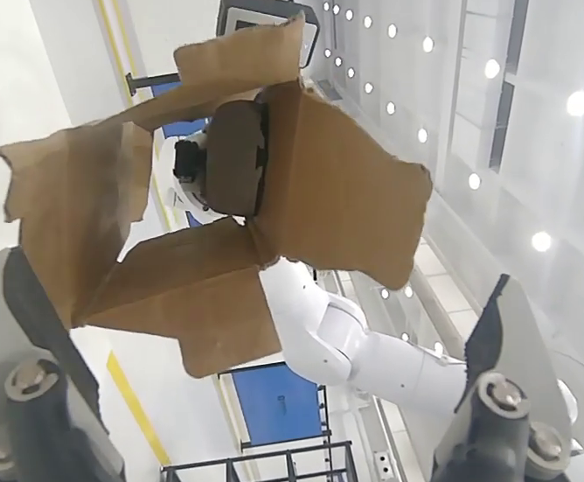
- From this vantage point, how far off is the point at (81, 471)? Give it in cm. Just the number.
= 6.4
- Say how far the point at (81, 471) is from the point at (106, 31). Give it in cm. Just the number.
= 294.7
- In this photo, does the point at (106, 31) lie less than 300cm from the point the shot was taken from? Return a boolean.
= true
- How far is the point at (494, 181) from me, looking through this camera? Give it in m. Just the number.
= 5.531
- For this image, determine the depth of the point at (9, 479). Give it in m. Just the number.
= 0.073
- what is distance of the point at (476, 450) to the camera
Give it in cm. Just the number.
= 6.8
